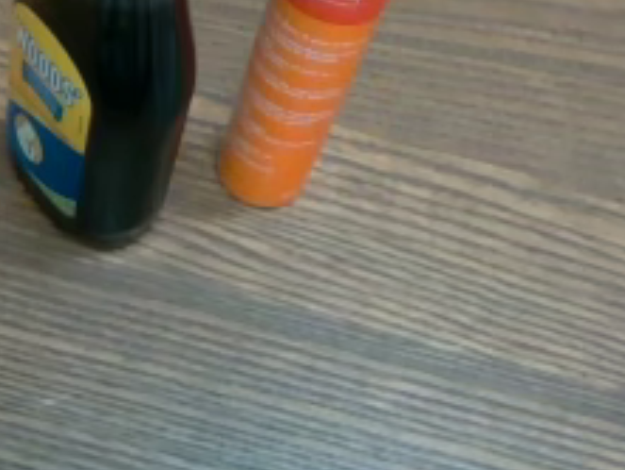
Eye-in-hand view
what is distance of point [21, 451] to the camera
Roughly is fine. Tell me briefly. Along the camera's viewing axis, point [21, 451] is 21 cm out.
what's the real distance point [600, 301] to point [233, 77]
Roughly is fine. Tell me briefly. Point [600, 301] and point [233, 77] are 13 cm apart.
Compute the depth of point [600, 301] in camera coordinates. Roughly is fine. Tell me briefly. Seen from the camera, point [600, 301] lies at a depth of 29 cm.
